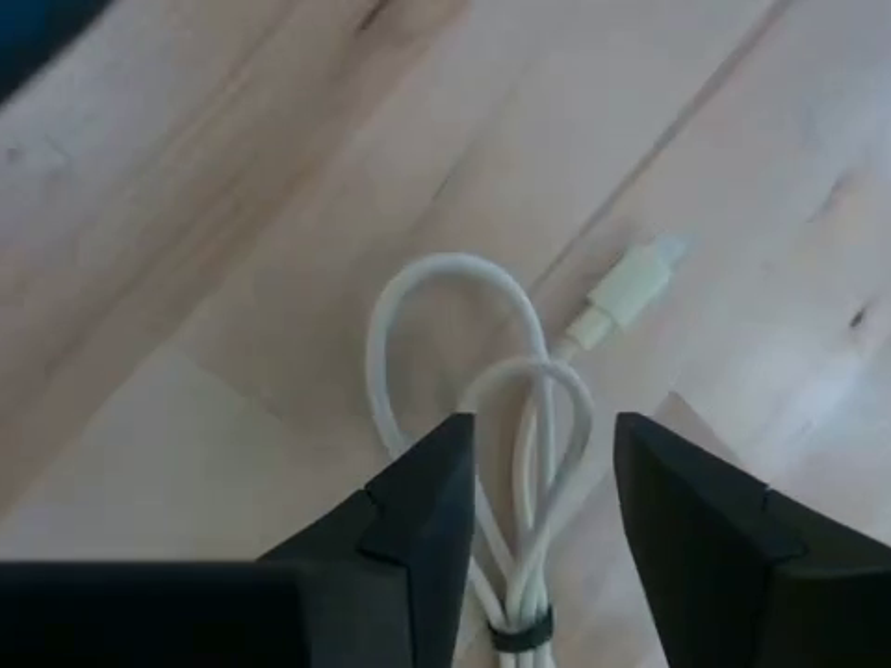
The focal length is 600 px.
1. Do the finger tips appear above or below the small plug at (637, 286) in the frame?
below
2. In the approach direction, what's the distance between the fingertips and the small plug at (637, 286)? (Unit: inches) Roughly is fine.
1 inch
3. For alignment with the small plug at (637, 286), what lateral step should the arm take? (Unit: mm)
right: 20 millimeters
